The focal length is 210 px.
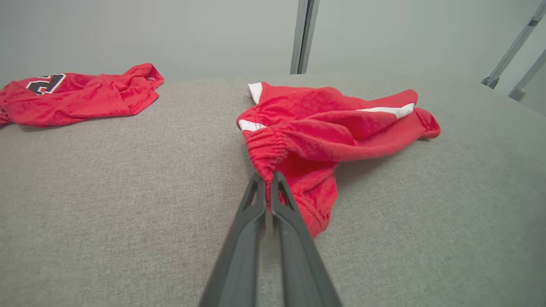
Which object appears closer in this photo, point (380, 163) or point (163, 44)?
point (380, 163)

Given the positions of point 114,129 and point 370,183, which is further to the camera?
point 114,129

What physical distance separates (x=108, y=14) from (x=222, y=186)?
595mm

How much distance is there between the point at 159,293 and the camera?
0.483 ft

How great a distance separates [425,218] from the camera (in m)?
0.202

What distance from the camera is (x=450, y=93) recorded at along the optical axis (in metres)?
0.416

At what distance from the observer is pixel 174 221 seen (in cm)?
18.3

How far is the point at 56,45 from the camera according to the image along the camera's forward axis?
519 millimetres

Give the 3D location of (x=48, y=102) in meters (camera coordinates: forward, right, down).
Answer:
(0.286, -0.315, -0.064)

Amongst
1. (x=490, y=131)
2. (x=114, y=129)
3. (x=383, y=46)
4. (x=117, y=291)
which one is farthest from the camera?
(x=383, y=46)

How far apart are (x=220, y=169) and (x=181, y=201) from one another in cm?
5.0

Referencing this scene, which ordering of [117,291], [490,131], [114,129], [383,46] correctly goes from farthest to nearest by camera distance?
[383,46], [490,131], [114,129], [117,291]

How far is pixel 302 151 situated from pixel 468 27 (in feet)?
3.449

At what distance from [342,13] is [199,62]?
47.2 centimetres

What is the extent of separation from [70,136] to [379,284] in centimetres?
37.9

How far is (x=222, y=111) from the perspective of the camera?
311 millimetres

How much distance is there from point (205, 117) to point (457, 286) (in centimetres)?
32.1

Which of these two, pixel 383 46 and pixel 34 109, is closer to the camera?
pixel 34 109

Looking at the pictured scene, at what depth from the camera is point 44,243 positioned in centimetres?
16.4

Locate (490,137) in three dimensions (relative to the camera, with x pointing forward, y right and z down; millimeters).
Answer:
(304, 335, -16)

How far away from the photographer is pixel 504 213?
0.214 meters

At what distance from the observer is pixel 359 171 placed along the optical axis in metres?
0.233

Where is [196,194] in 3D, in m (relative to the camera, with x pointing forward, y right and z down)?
(0.203, -0.070, 0.045)
